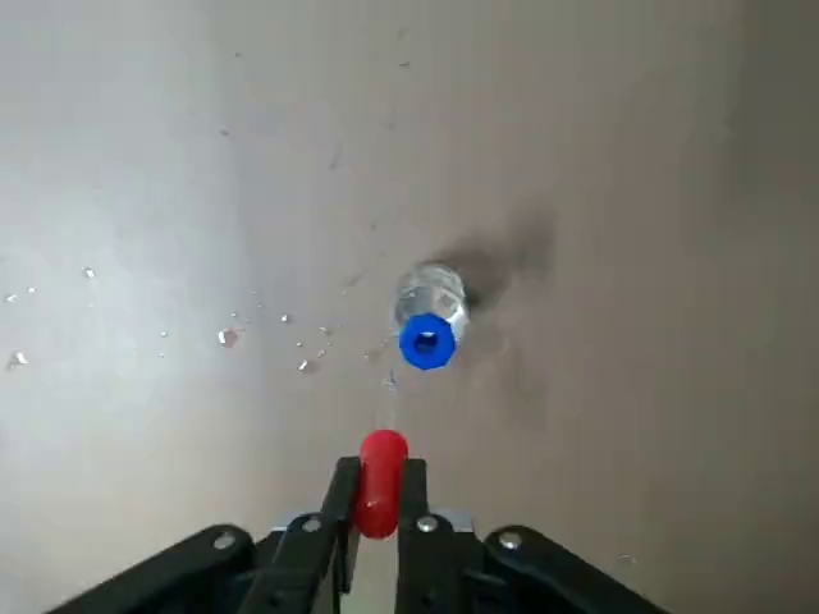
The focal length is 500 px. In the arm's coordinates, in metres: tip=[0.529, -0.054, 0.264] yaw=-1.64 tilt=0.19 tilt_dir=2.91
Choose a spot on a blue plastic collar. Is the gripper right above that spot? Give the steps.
Blue plastic collar: pixel (431, 319)
Where the gripper would land: (406, 317)
Error right in the image ≈ 0.017 m
Error up in the image ≈ 0.000 m
Image right, in the arm's axes = (cos(yaw), sin(yaw)) = (cos(-1.64), sin(-1.64)) = (-0.069, -0.998)
Image up, in the arm's axes = (-sin(yaw), cos(yaw)) = (0.998, -0.069)
Move = error right × image right + error up × image up = 0.017 × (-0.069, -0.998) + 0.000 × (0.998, -0.069) = (-0.001, -0.017) m
Target = tip + move = (0.529, -0.054) + (-0.001, -0.017) = (0.528, -0.071) m
Distance to move = √((-0.001)² + (-0.017)²) = 0.017 m
Lined up (within 0.02 m)? 0.017 < 0.02, so yes
